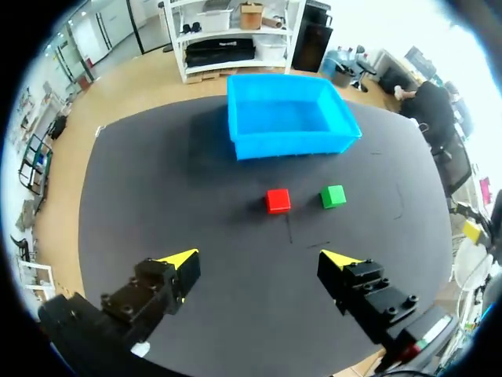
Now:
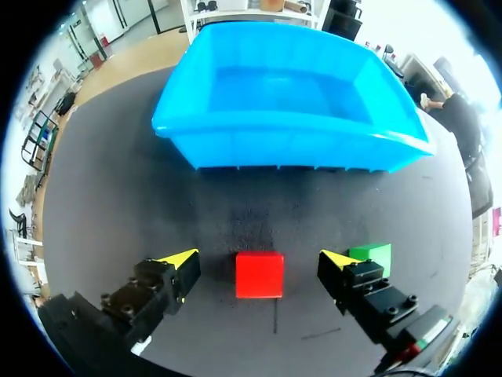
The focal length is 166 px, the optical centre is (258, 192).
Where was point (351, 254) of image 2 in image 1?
[322, 195]
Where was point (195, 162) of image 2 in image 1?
[239, 157]
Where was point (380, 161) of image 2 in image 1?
[330, 147]
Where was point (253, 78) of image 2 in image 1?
[257, 110]
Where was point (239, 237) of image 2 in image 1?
[265, 190]
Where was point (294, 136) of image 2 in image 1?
[284, 141]
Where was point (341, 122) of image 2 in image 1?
[301, 133]
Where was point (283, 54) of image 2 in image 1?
[272, 92]
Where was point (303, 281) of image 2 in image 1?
[299, 209]
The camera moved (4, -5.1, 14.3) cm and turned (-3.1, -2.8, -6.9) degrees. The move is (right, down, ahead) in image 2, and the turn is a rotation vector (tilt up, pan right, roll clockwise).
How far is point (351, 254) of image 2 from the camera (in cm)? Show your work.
Match in image 1: (322, 195)
Lens distortion: too large to triangulate
Estimated depth: about 12.3 cm
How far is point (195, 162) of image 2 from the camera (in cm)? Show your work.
Match in image 1: (239, 157)
Lens distortion: small
Without the rotation = (239, 157) rotated by (3.1, 2.8, 6.9) degrees = (252, 146)
Shift in x = 252 - 195 = 57 px
Pixels from centre = 252 - 258 = -6 px
Depth = (focal length * move right - pixels from centre * move ahead) / shift = (166 * 4 - (-6) * 14.3) / 57 = (664 - (-85.8)) / 57 = 749.8 / 57 = 13.2 cm
